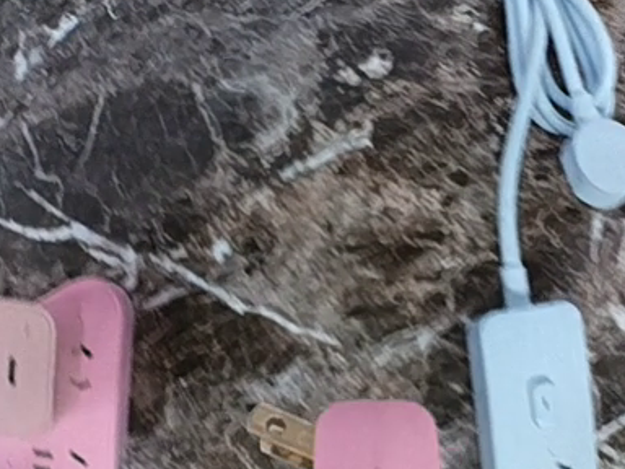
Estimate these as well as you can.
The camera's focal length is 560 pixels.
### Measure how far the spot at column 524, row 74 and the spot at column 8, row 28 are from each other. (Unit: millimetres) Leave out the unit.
259

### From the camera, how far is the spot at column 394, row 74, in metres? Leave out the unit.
0.248

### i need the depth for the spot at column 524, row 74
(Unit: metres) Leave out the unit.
0.228

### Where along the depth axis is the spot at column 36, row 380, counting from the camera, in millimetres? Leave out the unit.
152

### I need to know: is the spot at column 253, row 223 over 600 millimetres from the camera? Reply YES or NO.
NO

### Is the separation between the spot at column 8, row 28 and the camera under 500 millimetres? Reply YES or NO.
YES

